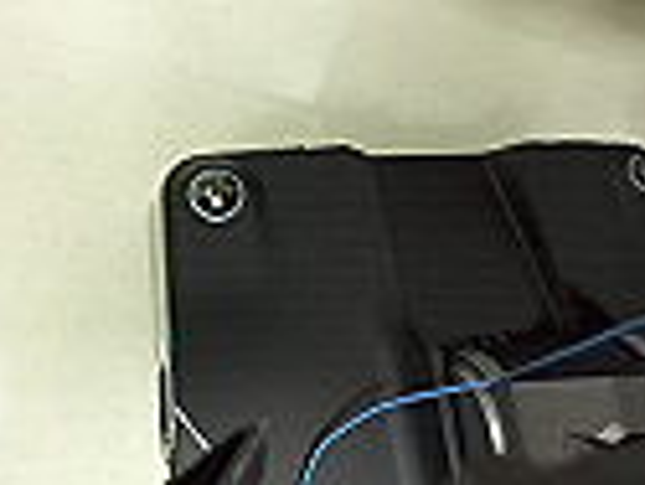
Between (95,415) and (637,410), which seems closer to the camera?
(637,410)

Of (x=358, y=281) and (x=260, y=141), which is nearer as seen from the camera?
(x=358, y=281)

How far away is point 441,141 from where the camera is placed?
35.45 inches

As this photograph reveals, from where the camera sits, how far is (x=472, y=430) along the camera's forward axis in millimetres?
359

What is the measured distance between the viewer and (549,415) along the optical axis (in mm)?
316

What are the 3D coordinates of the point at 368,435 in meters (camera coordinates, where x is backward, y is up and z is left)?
(-0.411, -0.171, -0.041)

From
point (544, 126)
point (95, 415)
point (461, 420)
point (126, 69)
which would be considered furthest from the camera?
point (544, 126)

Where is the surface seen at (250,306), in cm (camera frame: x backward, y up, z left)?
(-44.3, -6.1, 6.8)

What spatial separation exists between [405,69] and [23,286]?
757 millimetres

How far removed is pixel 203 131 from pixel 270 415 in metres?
0.537

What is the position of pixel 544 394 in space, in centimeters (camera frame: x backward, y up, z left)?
(-32.0, -10.6, -15.4)

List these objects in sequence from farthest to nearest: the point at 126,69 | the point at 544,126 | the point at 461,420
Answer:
the point at 544,126 > the point at 126,69 > the point at 461,420

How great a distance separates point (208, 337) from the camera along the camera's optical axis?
428mm

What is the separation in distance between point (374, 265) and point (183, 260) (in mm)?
186

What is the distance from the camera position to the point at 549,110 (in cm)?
97.8

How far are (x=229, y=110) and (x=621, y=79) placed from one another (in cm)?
88.2

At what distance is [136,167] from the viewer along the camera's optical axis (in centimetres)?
75.3

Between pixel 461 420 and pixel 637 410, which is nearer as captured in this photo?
pixel 637 410

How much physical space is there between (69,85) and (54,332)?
395 millimetres

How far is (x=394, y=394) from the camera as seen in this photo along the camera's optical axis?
0.420 meters

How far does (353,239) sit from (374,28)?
0.625 meters

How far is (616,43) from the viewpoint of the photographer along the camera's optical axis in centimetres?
107.2

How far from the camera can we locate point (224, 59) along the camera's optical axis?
84.3cm
